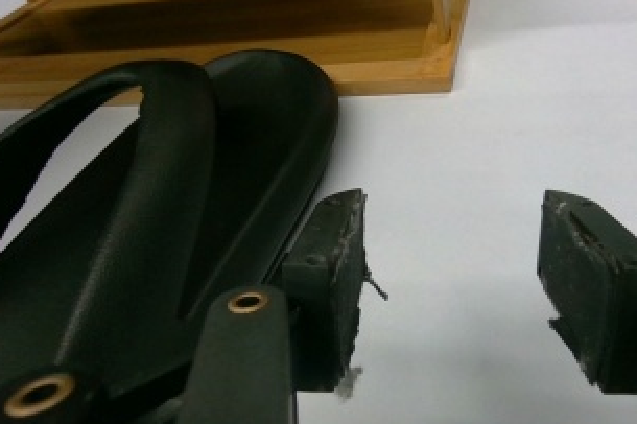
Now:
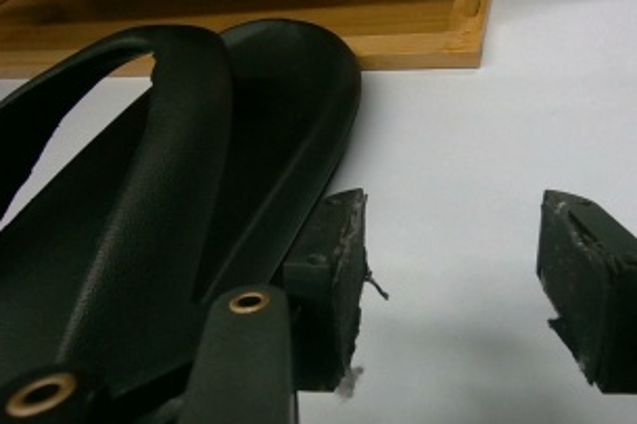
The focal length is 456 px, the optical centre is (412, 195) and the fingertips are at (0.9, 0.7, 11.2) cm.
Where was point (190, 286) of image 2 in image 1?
[177, 302]
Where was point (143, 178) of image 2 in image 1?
[131, 205]
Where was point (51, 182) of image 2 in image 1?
[42, 211]
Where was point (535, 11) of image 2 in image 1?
[504, 37]
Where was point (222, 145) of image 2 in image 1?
[205, 171]
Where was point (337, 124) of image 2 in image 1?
[315, 148]
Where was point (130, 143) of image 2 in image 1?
[119, 172]
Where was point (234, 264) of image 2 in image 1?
[219, 280]
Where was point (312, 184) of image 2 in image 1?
[291, 206]
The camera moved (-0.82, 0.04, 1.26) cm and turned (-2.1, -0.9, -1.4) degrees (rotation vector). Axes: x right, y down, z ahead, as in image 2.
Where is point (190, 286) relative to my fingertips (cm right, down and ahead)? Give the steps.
In image 1: (177, 302)
Lens distortion: small
With the camera's turn undone = (177, 302) rotated by (2.1, 0.9, 1.4) degrees = (185, 278)
Shift in y = 278 - 286 = -8 px, too small to triangulate
Estimated depth ≈ 12.9 cm
Right of the camera = (x - centre x) · depth / focal length = (190 - 412) · 12.9 / 456 = -6.3 cm
Down from the camera = (y - centre y) · depth / focal length = (286 - 195) · 12.9 / 456 = 2.6 cm
From the fingertips = (right, down, depth) - fingertips = (-6.3, 2.6, 12.9) - (0.9, 0.7, 11.2) = (-7.2, 1.9, 1.7) cm
Between the fingers? no
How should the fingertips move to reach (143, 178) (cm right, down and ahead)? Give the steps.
In image 1: (131, 205)
Lens distortion: small
With the camera's turn undone = (131, 205) rotated by (2.1, 0.9, 1.4) degrees = (141, 182)
Shift in y = 182 - 178 = 4 px, too small to triangulate
Estimated depth ≈ 12.9 cm
Right of the camera = (x - centre x) · depth / focal length = (143 - 412) · 12.9 / 456 = -7.6 cm
Down from the camera = (y - centre y) · depth / focal length = (178 - 195) · 12.9 / 456 = -0.5 cm
From the fingertips = (right, down, depth) - fingertips = (-7.6, -0.5, 12.9) - (0.9, 0.7, 11.2) = (-8.5, -1.2, 1.7) cm
Between the fingers? no
